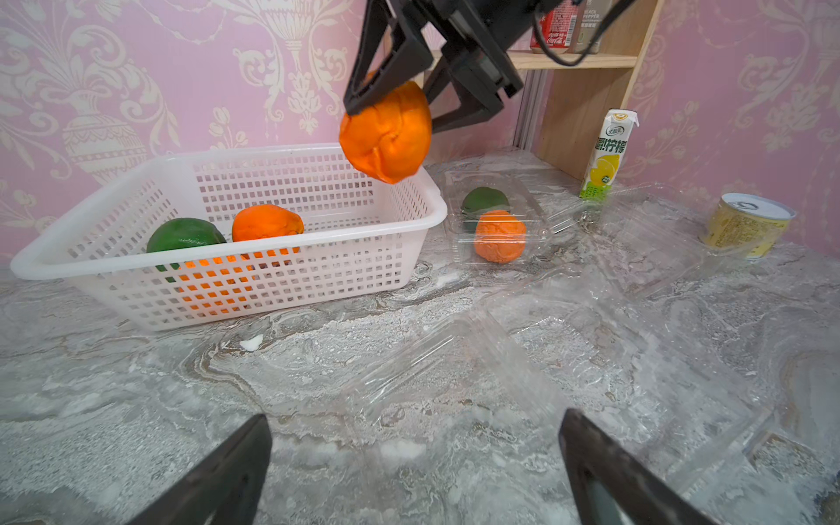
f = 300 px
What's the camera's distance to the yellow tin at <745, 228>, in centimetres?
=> 40.2 centimetres
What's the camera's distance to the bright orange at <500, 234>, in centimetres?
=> 36.6 centimetres
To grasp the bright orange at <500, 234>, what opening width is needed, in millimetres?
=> 61 millimetres
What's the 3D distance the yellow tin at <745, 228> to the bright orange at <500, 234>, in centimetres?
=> 34.7 centimetres
